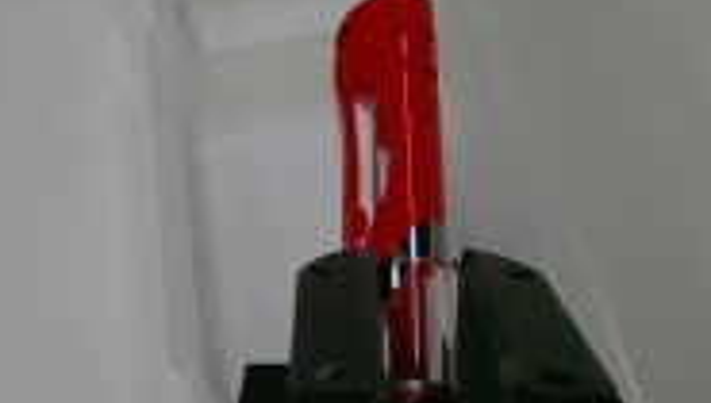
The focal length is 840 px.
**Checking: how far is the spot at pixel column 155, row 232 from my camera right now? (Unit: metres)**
0.190 metres.

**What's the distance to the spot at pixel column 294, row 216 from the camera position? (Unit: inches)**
7.5 inches.

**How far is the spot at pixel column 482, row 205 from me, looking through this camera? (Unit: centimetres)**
19.0 centimetres.

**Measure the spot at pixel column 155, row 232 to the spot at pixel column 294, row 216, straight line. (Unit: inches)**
1.3 inches.

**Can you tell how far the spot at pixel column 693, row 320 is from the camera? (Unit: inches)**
6.8 inches.

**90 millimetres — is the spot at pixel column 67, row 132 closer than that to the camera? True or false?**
False.

